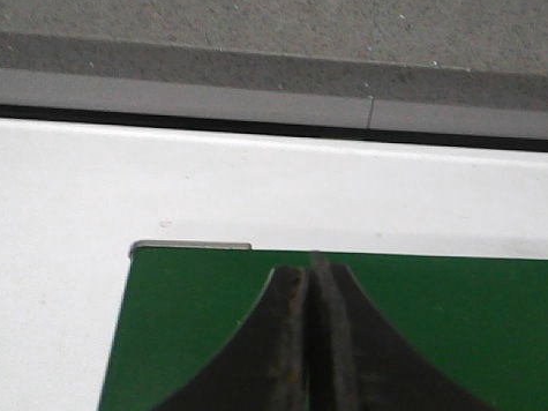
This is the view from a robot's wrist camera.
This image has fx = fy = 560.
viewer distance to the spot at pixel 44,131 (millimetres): 549
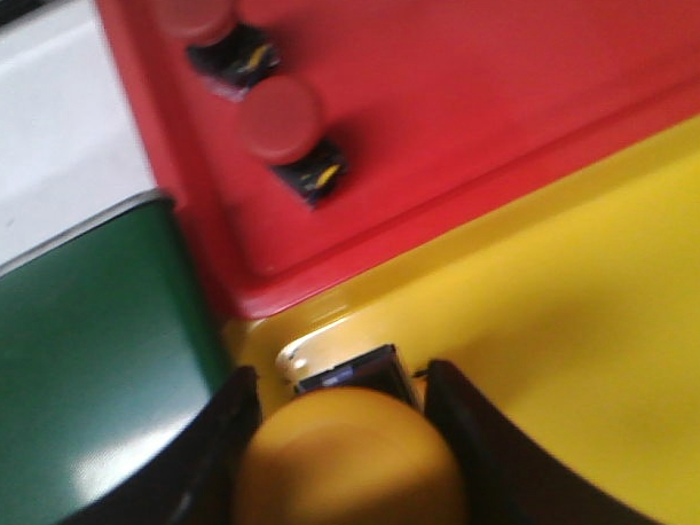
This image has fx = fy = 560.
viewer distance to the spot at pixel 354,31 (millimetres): 318
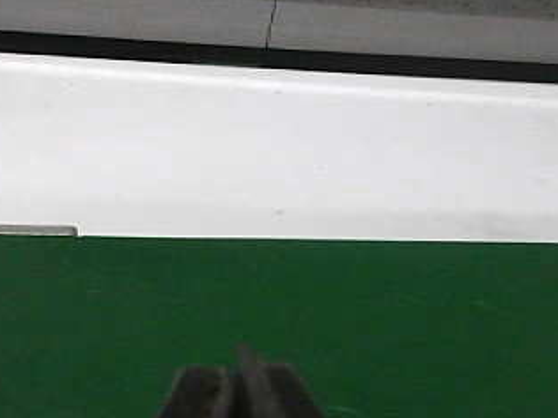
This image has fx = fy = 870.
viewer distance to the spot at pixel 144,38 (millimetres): 541
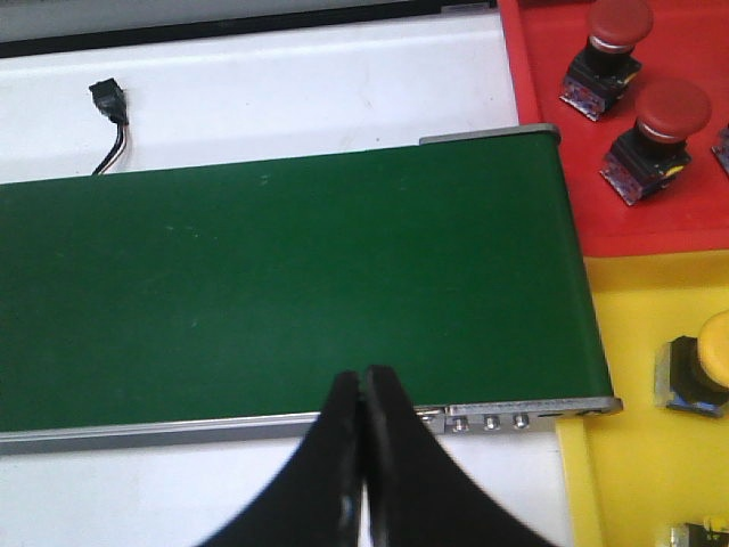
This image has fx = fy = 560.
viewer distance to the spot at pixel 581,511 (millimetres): 277
